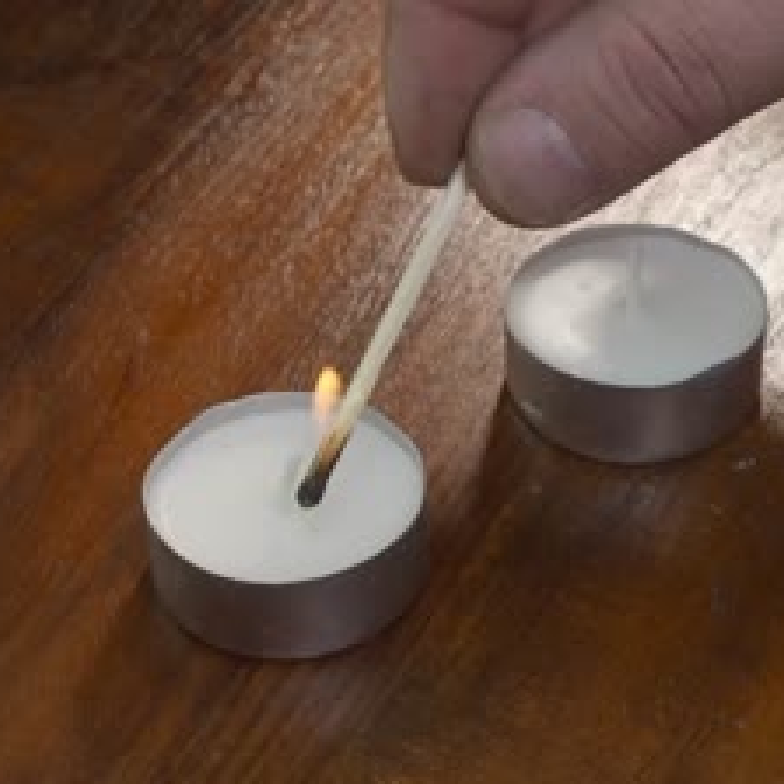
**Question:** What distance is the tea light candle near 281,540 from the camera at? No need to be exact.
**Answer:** Estimated at 50cm.

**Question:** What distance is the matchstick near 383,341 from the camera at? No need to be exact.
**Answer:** Estimated at 49cm.

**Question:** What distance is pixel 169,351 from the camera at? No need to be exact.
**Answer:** Estimated at 53cm.

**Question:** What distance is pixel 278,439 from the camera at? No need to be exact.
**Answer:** Estimated at 51cm.

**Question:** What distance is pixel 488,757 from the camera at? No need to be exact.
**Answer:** Estimated at 48cm.

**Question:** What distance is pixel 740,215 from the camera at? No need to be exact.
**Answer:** Estimated at 57cm.

